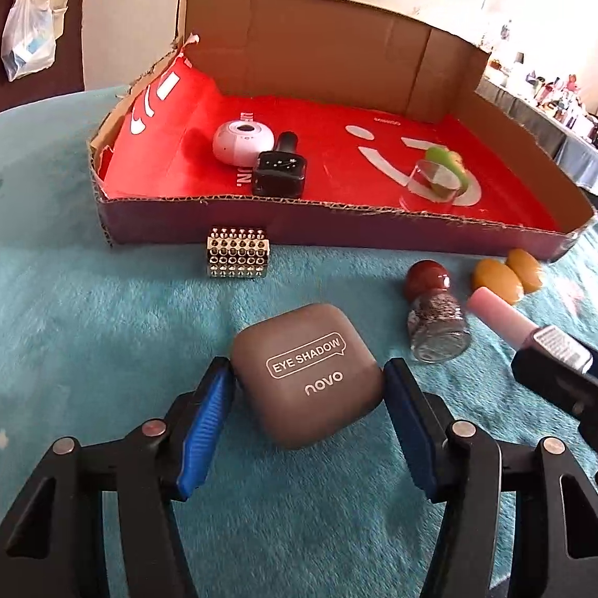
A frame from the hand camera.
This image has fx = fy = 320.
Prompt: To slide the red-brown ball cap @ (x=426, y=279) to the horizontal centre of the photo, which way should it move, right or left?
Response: left

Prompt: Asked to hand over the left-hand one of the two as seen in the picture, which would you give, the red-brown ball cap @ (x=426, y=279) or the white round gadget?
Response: the white round gadget

